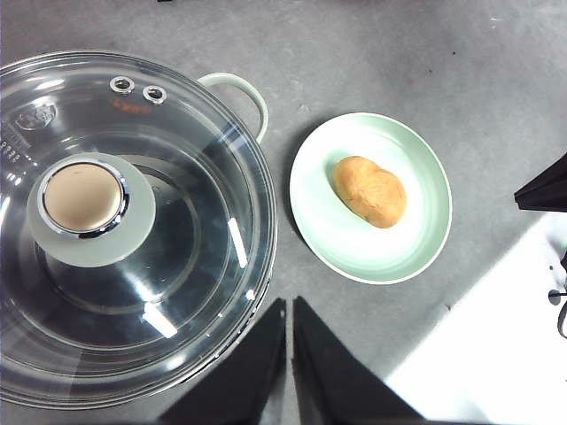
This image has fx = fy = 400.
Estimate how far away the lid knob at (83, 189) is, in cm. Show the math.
True size ≈ 3.9 cm
Edge pixels: (83, 163), (83, 231)
Size in pixels = 231 − 163 = 68 px
Distance = focal length × true size / size in pixels = 400 × 3.9 / 68 = 22.9 cm
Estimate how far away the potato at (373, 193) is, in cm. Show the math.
True size ≈ 9.2 cm
Edge pixels: (336, 167), (402, 213)
Size in pixels = √((402 − 336)² + (213 − 167)²) = 80 px
Distance = focal length × true size / size in pixels = 400 × 9.2 / 80 = 46.0 cm
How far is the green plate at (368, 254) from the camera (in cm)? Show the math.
True size ≈ 20.4 cm
Edge pixels: (350, 114), (392, 283)
Size in pixels = √((392 − 350)² + (283 − 114)²) = 174 px
Distance = focal length × true size / size in pixels = 400 × 20.4 / 174 = 46.9 cm
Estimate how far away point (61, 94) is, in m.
0.301
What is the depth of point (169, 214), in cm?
38.7
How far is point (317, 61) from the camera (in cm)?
51.6
